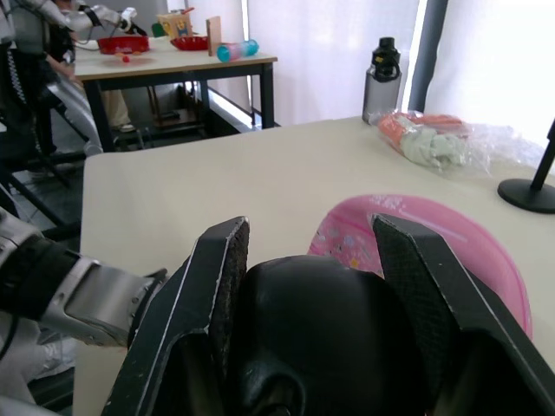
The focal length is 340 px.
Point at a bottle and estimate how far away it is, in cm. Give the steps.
Location: (382, 86)
Edges: (379, 114), (387, 37)
Size in the image = sqrt((387 - 379)^2 + (114 - 37)^2) = 77 px
True size: about 18.5 cm
Distance = focal length * true size / size in the image = 340 * 18.5 / 77 = 81.7 cm
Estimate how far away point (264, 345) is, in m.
0.07
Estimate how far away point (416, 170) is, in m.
0.68
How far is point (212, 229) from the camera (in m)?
0.08
